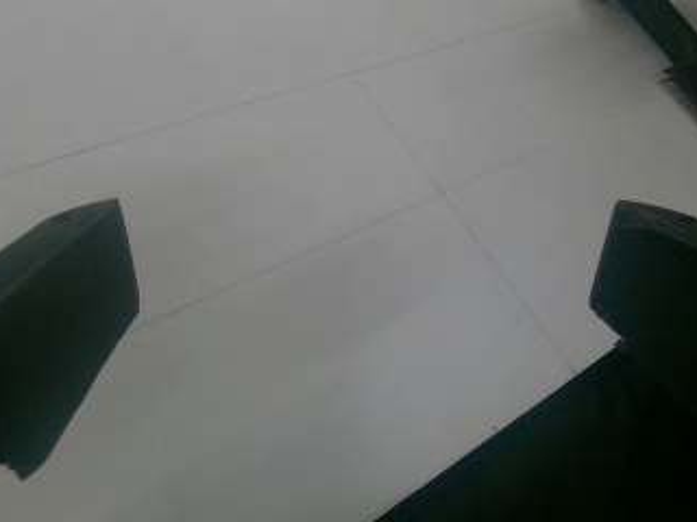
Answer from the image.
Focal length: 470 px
Tell me the distance between the camera and point 584,22. I need it in centimetres. Write numbers in words.
thirty-five centimetres
Which one is farther, camera-wise: point 656,442 or point 325,51?
point 325,51
please estimate depth for point 170,133
I need it in centimetres. Write numbers in words.
twenty-three centimetres
